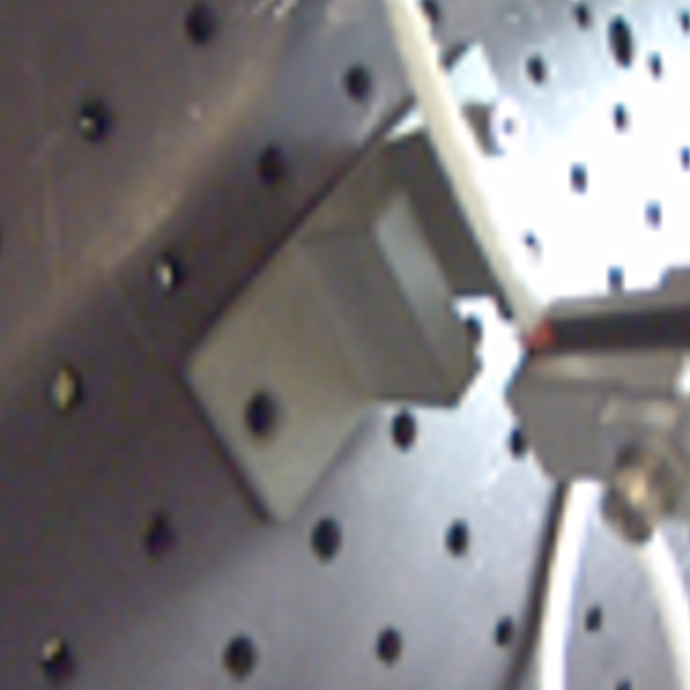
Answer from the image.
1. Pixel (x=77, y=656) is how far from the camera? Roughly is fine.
125 mm
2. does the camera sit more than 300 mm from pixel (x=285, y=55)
no
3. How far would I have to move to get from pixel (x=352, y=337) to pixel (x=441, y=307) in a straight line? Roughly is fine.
22 mm
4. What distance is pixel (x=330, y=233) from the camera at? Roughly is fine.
136 mm
